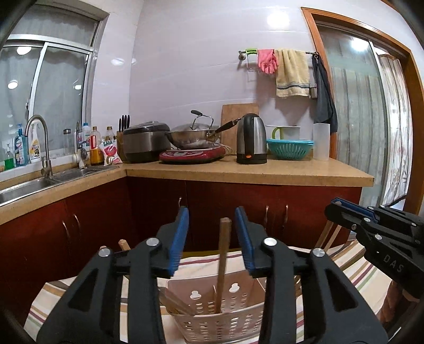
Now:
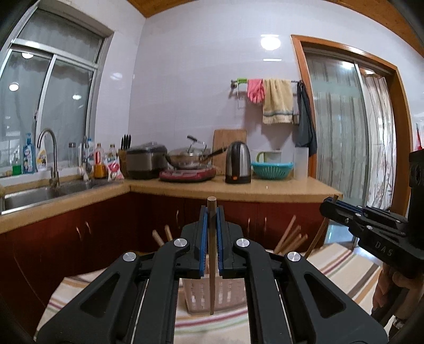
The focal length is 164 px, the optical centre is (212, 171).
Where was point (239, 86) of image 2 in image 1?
[248, 57]
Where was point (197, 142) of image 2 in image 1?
[202, 116]
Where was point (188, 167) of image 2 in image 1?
[193, 146]
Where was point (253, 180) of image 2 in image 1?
[269, 160]
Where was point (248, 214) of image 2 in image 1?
[266, 200]
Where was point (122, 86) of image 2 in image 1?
[120, 66]
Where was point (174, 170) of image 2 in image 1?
[177, 150]
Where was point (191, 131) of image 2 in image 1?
[197, 107]
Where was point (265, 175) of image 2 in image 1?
[283, 154]
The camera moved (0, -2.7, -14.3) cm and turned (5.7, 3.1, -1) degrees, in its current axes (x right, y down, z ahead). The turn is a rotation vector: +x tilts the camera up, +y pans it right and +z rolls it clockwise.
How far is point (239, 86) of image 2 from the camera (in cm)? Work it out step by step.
Same point in image 1: (248, 57)
Lens distortion: too large to triangulate
Depth by eye ≈ 116.8 cm
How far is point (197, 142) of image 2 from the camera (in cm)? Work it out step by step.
Same point in image 1: (202, 116)
Lens distortion: small
With the camera's turn undone = (202, 116) rotated by (-5.7, -3.1, 1) degrees = (194, 133)
Disparity in y = 133 − 142 = -9 px, too small to triangulate
Depth by eye ≈ 96.3 cm
